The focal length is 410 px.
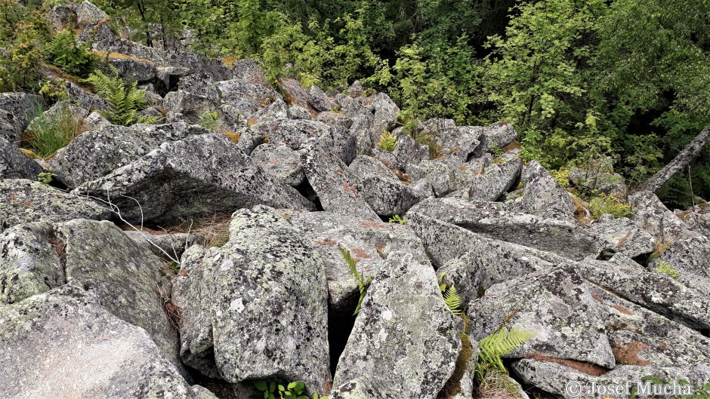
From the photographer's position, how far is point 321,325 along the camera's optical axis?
14.4 ft

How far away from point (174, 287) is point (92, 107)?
244 inches

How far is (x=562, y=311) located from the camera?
5.13m

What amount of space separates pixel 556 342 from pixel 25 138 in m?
9.01

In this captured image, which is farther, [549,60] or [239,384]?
[549,60]

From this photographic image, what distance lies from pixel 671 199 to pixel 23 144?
83.5 ft

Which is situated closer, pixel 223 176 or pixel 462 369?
pixel 462 369

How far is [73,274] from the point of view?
3949 millimetres

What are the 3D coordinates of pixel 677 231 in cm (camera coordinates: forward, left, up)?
(1102, -862, -85)

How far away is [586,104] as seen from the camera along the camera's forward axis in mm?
22891

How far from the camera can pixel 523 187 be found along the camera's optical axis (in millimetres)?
13328

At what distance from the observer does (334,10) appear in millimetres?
27297

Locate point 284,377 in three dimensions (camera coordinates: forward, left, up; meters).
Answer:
(3.92, 0.67, -1.69)

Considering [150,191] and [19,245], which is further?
[150,191]

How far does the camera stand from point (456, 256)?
6902mm

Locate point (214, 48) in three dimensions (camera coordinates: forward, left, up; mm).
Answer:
(16688, 5666, 6109)

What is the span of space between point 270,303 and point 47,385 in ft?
5.95

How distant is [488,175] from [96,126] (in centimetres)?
978

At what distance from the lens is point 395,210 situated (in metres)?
8.93

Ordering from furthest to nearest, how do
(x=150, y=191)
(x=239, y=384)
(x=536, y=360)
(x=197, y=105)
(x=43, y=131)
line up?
(x=197, y=105) → (x=43, y=131) → (x=150, y=191) → (x=536, y=360) → (x=239, y=384)

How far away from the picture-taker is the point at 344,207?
7.72 metres

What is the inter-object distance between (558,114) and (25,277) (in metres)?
23.2

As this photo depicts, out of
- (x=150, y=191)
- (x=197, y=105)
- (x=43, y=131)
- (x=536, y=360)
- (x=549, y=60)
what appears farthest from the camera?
(x=549, y=60)
